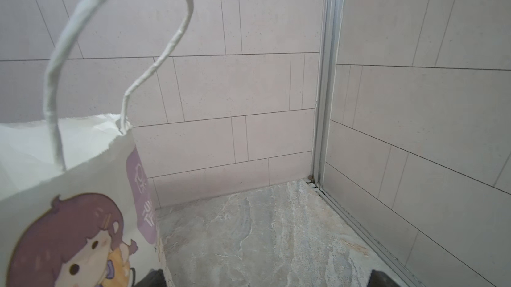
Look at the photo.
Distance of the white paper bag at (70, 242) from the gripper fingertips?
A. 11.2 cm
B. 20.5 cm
A. 11.2 cm
